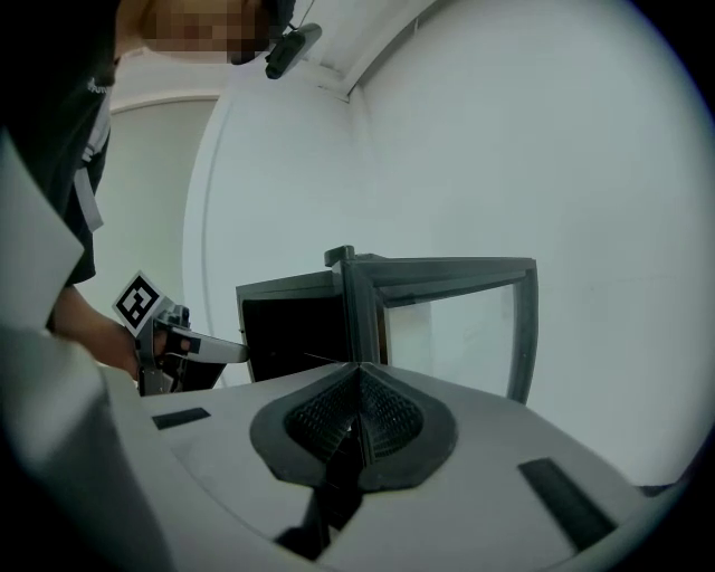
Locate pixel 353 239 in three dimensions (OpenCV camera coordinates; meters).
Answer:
(-0.028, -0.264, 1.010)

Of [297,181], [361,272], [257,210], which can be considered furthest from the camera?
[297,181]

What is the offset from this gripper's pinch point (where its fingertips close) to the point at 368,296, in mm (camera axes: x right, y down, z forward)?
(14, -43, 13)

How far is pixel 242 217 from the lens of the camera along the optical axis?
2.280ft

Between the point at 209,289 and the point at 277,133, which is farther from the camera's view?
the point at 277,133

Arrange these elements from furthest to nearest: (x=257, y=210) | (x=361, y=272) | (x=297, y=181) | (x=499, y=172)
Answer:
(x=297, y=181), (x=257, y=210), (x=499, y=172), (x=361, y=272)

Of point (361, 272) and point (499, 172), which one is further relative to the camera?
point (499, 172)

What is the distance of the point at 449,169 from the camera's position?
24.45 inches

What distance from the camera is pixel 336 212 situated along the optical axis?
965 mm

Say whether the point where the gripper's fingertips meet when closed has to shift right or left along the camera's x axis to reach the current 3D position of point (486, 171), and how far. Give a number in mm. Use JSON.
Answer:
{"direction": "right", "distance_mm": 511}

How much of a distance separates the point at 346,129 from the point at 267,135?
650 mm

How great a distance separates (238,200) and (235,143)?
39.4cm

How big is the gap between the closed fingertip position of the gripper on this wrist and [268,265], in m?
0.781

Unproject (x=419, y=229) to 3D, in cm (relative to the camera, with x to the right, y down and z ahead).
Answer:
(30.3, -26.4, 78.9)

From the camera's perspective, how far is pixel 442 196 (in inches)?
26.52

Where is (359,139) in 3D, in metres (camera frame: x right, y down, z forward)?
(0.007, -1.103, 1.065)

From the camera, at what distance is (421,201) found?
0.763 m

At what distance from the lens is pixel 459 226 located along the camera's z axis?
0.635 metres

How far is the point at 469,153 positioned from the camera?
530 millimetres

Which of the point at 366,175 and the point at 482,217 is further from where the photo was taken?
the point at 366,175

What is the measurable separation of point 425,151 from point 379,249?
0.596 meters

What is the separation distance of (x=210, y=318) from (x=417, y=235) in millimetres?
1042

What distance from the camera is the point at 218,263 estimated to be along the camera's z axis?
0.628 meters

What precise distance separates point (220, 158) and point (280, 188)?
15.37 inches

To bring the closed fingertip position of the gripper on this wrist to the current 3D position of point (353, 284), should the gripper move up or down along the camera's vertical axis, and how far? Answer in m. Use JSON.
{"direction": "up", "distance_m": 0.052}

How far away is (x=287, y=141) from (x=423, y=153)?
813 mm

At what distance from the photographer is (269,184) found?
0.768 meters
